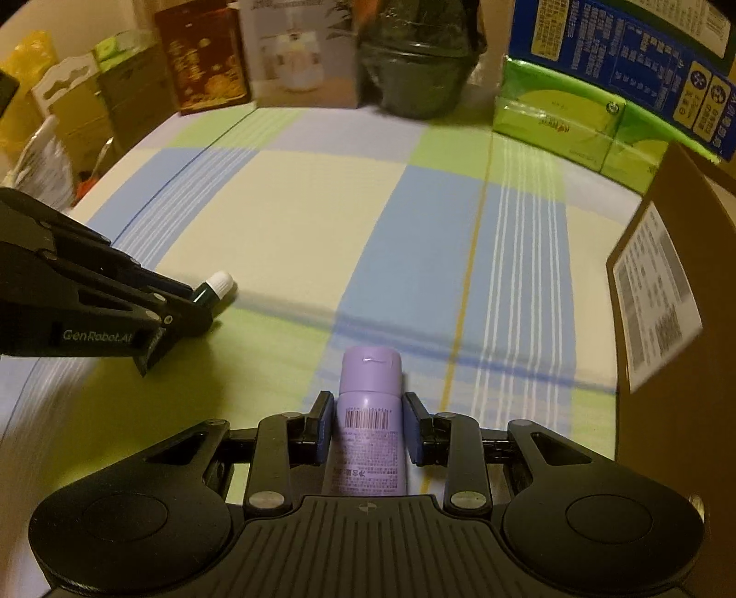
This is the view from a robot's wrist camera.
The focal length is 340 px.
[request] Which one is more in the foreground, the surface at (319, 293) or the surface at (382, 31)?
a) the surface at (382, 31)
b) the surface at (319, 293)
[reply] b
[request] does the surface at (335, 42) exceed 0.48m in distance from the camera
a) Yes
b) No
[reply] b
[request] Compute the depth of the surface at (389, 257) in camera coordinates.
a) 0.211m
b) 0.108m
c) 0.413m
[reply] a
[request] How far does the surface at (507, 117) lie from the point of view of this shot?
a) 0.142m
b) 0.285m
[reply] b
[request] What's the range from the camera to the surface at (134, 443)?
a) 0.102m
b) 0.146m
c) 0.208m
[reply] b
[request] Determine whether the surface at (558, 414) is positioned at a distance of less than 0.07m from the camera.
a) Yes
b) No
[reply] b
